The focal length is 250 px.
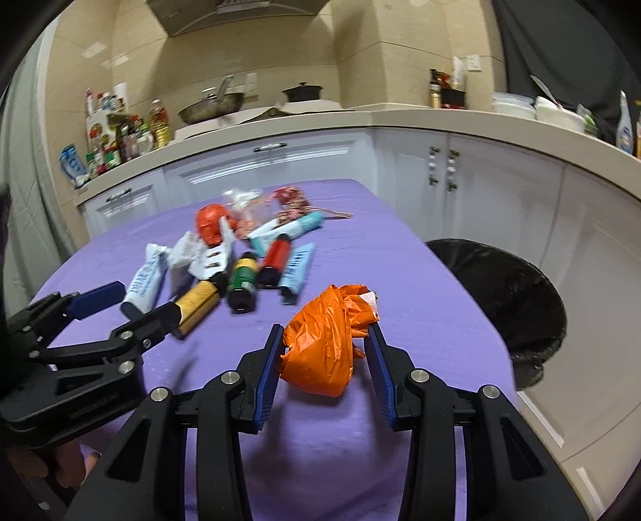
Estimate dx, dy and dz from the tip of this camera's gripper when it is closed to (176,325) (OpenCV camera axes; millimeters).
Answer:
(-94, -2, 3)

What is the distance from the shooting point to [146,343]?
0.327 ft

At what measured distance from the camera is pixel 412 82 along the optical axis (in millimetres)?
830

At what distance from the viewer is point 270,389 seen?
8.2 centimetres

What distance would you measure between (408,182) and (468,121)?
1.186 ft

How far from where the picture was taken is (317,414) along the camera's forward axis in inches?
4.58

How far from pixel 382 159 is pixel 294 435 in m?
0.965

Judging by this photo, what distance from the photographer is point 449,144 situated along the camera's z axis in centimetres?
54.1

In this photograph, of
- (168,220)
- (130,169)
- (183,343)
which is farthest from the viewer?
(130,169)

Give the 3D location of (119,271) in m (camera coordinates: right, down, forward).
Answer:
(-0.312, 0.002, 0.280)

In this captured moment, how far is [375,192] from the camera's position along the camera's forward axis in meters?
1.005

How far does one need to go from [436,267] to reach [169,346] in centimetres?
24.5

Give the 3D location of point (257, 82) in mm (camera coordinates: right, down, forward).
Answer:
(-368, -1038, 1031)

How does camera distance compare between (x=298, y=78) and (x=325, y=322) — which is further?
(x=298, y=78)

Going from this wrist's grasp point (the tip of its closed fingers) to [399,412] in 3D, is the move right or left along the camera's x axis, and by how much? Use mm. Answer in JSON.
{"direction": "right", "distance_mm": 22}

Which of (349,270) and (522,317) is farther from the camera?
(522,317)

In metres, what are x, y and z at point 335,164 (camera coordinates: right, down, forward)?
(0.045, -0.407, 0.885)

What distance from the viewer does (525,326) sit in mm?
303

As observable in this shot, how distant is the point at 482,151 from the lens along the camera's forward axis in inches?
17.57

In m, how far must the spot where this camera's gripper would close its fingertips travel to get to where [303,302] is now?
0.068

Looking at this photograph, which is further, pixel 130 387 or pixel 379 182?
pixel 379 182

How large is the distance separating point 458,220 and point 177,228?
27.13 inches

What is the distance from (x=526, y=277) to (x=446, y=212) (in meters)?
0.380

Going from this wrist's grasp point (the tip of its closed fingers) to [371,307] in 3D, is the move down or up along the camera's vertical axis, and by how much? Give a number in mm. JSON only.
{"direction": "up", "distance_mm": 19}

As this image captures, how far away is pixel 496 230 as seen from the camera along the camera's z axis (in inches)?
19.25

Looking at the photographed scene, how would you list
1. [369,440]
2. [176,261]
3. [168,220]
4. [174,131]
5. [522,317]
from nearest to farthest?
1. [369,440]
2. [176,261]
3. [522,317]
4. [168,220]
5. [174,131]

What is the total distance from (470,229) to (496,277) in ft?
0.840
